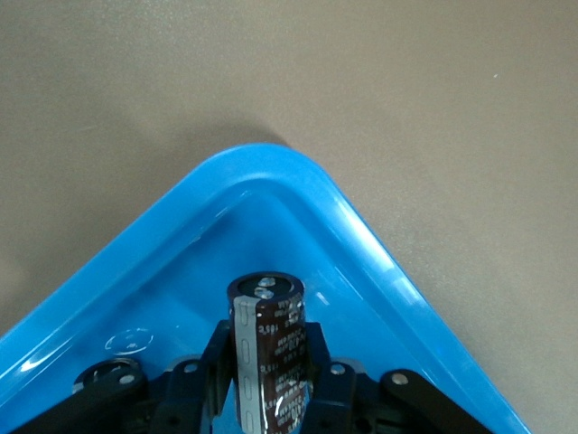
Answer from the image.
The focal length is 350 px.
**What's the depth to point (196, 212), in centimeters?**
approximately 13.7 cm

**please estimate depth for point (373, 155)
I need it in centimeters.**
approximately 16.8 cm

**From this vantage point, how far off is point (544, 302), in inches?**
approximately 7.7 in

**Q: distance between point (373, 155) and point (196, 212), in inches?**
approximately 3.4 in

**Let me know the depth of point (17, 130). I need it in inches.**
approximately 6.1 in

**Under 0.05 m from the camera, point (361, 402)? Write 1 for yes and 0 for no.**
0

